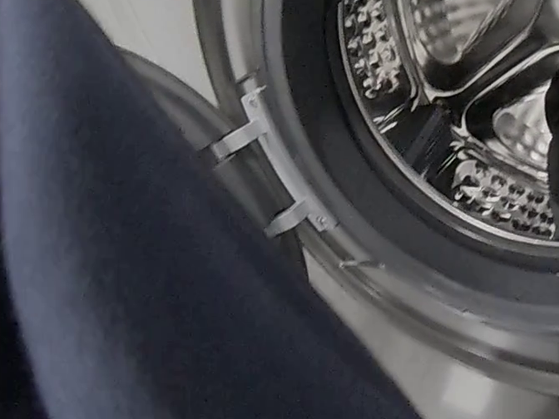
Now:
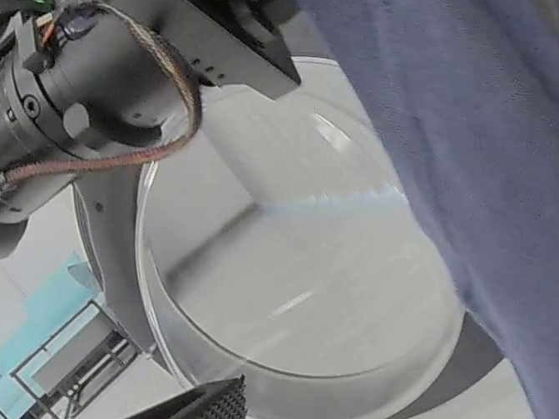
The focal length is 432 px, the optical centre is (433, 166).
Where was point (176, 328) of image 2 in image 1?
out of view
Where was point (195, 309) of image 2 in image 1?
out of view
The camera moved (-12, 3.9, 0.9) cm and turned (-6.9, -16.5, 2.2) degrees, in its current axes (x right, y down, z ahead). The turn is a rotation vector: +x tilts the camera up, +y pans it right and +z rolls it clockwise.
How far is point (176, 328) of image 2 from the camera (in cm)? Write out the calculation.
Match in image 1: out of view, so can't triangulate
Estimated depth ≈ 31.6 cm
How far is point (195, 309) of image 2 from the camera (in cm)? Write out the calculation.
Match in image 1: out of view, so can't triangulate
Estimated depth ≈ 34.5 cm
